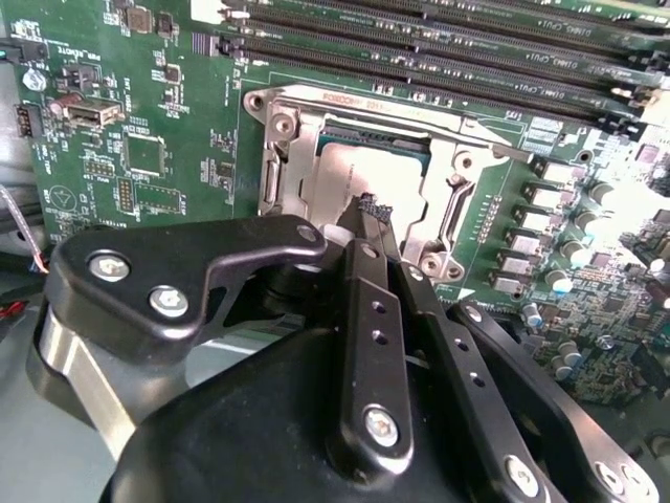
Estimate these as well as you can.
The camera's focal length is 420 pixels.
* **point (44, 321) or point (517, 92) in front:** point (44, 321)
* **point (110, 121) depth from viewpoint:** 0.157 metres
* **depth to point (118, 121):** 0.165 metres
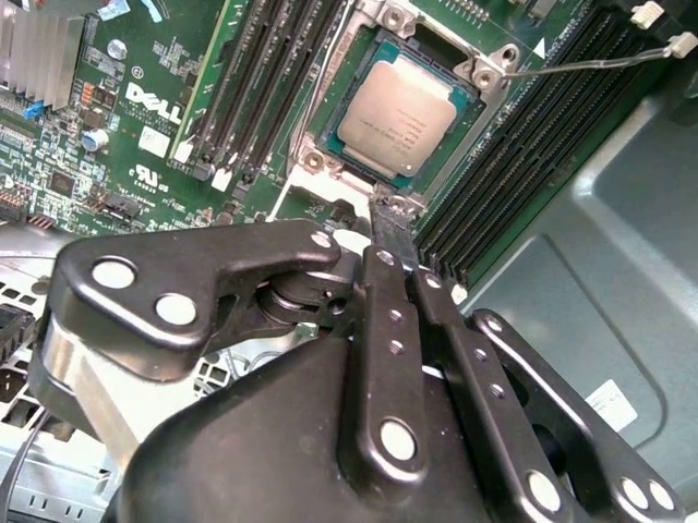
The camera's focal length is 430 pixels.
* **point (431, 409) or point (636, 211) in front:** point (431, 409)
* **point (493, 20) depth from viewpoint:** 0.177 metres
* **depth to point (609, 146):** 0.203 metres
